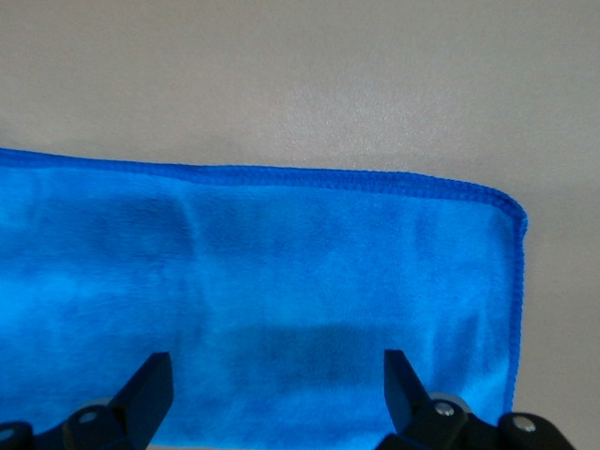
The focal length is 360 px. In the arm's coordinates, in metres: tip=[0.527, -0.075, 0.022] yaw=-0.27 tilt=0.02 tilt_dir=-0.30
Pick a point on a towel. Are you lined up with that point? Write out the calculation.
Towel: at (276, 278)
Where the gripper would land: (279, 339)
Error right in the picture ≈ -0.002 m
Error up in the picture ≈ 0.032 m
Picture right, in the arm's axes = (cos(yaw), sin(yaw)) = (cos(-0.27), sin(-0.27)) = (0.964, -0.267)
Picture up, in the arm's axes = (-sin(yaw), cos(yaw)) = (0.267, 0.964)
Move = error right * picture right + error up * picture up = -0.002 * (0.964, -0.267) + 0.032 * (0.267, 0.964) = (0.007, 0.031) m
New position = tip + move = (0.527, -0.075) + (0.007, 0.031) = (0.534, -0.044) m
Length of the move = sqrt(0.007^2 + 0.031^2) = 0.032 m
Lined up (within 0.02 m)? 0.032 >= 0.02, so no
